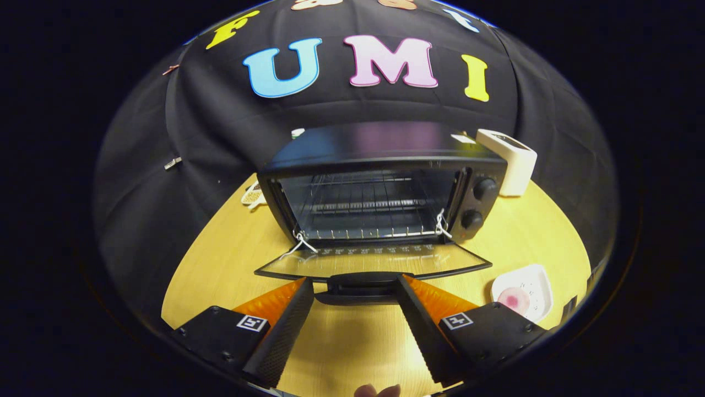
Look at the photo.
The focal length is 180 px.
Is pixel 504,189 at less than 20 cm from the camera? True or false?
Answer:
False.
Is the door handle at pixel 361,286 at less than 30 cm from the camera? True or false?
Answer:
True.
Is pixel 460,246 at less than 10 cm from the camera? True or false?
Answer:
False.
Is pixel 281,247 at less than 20 cm from the camera? True or false?
Answer:
False.
Is pixel 437,150 at less than 10 cm from the camera? True or false?
Answer:
False.
